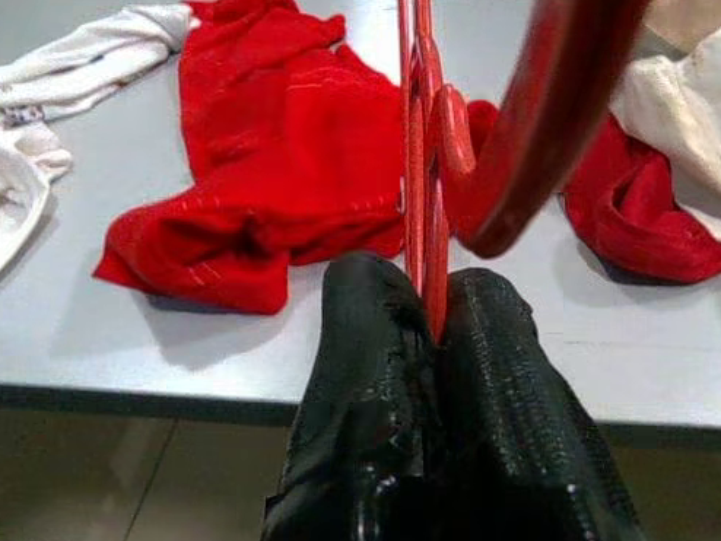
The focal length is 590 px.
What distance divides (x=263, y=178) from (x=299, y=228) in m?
0.036

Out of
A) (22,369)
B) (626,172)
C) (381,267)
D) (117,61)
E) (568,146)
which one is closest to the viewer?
(568,146)

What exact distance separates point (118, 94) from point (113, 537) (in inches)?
28.60

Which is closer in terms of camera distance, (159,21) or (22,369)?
(22,369)

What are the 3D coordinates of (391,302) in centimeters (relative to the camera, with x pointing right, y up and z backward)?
(0.4, -0.4, -7.7)

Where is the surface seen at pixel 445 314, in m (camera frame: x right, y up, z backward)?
(0.012, -0.006, -0.079)

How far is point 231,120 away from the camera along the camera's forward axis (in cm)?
39.6

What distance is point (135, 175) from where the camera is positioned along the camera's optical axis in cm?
37.0

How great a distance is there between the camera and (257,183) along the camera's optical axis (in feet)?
0.956

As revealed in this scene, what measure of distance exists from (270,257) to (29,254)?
13.3cm

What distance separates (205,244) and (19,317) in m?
0.094

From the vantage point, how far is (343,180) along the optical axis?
315 mm

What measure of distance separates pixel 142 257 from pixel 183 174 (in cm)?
12.7

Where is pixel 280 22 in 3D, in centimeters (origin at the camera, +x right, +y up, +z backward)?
(-8.0, 24.9, -57.4)

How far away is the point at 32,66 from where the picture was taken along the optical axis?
0.467m

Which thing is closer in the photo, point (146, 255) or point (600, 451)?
point (600, 451)

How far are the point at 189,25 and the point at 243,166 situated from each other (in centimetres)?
32.6

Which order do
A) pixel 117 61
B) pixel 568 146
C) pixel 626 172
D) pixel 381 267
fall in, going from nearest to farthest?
pixel 568 146
pixel 381 267
pixel 626 172
pixel 117 61

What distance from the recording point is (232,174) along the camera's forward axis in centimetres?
30.3

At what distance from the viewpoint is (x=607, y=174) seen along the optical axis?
1.125 ft

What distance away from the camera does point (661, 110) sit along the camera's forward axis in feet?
1.107

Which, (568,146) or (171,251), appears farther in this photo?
(171,251)

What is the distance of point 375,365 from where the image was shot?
0.066 meters
